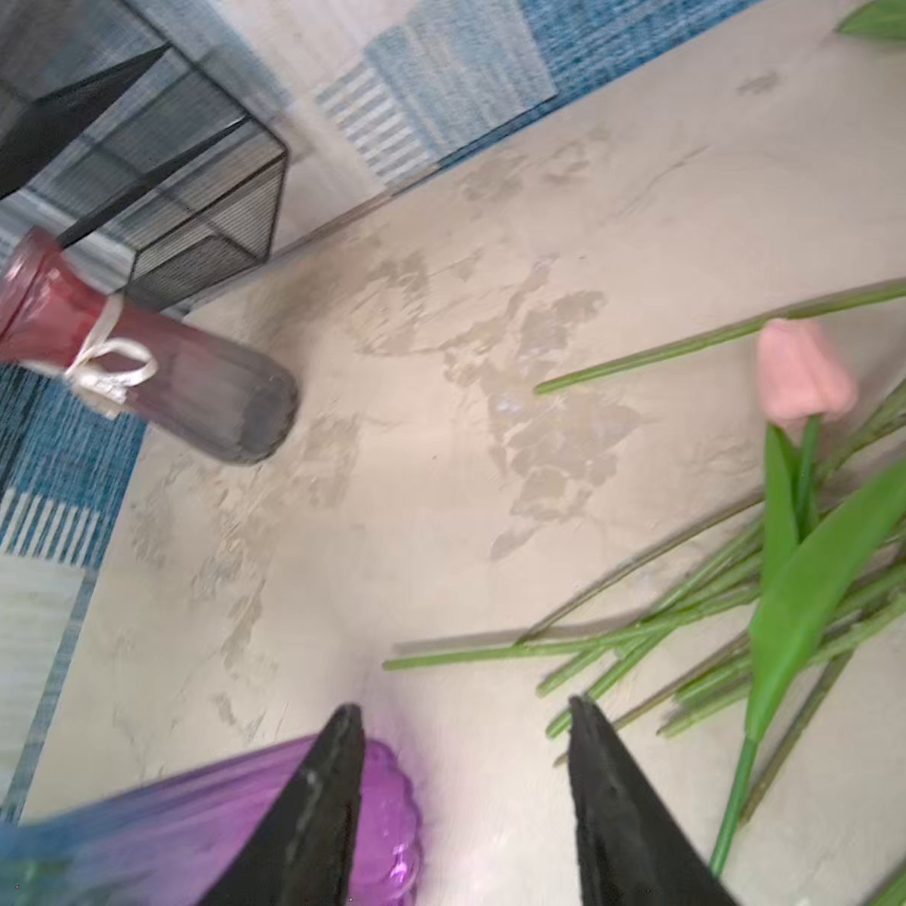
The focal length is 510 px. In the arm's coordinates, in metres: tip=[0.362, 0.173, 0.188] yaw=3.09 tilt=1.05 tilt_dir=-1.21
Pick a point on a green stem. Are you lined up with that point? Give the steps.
Green stem: at (748, 747)
Going straight down, the gripper lands at: (687, 722)
Error right in the picture ~ 0.023 m
Error up in the picture ~ -0.008 m
Picture right, in the arm's axes = (cos(yaw), sin(yaw)) = (cos(3.09), sin(3.09)) = (-0.999, 0.052)
Picture up, in the arm's axes = (-sin(yaw), cos(yaw)) = (-0.052, -0.999)
Move = error right * picture right + error up * picture up = 0.023 * (-0.999, 0.052) + (-0.008) * (-0.052, -0.999) = (-0.023, 0.009) m
Goal = tip + move = (0.362, 0.173) + (-0.023, 0.009) = (0.339, 0.182) m
Length of the move = sqrt((-0.023)**2 + 0.009**2) = 0.025 m
Lined up (within 0.02 m)? 0.025 >= 0.02, so no
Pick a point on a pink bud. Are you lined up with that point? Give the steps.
Pink bud: at (803, 382)
Going straight down, the gripper lands at: (687, 722)
Error right in the picture ~ 0.076 m
Error up in the picture ~ 0.118 m
Picture right, in the arm's axes = (cos(yaw), sin(yaw)) = (cos(3.09), sin(3.09)) = (-0.999, 0.052)
Picture up, in the arm's axes = (-sin(yaw), cos(yaw)) = (-0.052, -0.999)
Move = error right * picture right + error up * picture up = 0.076 * (-0.999, 0.052) + 0.118 * (-0.052, -0.999) = (-0.082, -0.114) m
Goal = tip + move = (0.362, 0.173) + (-0.082, -0.114) = (0.280, 0.059) m
Length of the move = sqrt((-0.082)**2 + (-0.114)**2) = 0.140 m
Lined up (within 0.02 m)? 0.140 >= 0.02, so no
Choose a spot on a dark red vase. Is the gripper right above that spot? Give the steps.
Dark red vase: at (220, 394)
Going straight down, the gripper lands at: (687, 722)
Error right in the picture ~ -0.314 m
Error up in the picture ~ 0.231 m
Picture right, in the arm's axes = (cos(yaw), sin(yaw)) = (cos(3.09), sin(3.09)) = (-0.999, 0.052)
Picture up, in the arm's axes = (-sin(yaw), cos(yaw)) = (-0.052, -0.999)
Move = error right * picture right + error up * picture up = -0.314 * (-0.999, 0.052) + 0.231 * (-0.052, -0.999) = (0.302, -0.247) m
Goal = tip + move = (0.362, 0.173) + (0.302, -0.247) = (0.664, -0.074) m
Length of the move = sqrt(0.302**2 + (-0.247)**2) = 0.390 m
Lined up (within 0.02 m)? 0.390 >= 0.02, so no
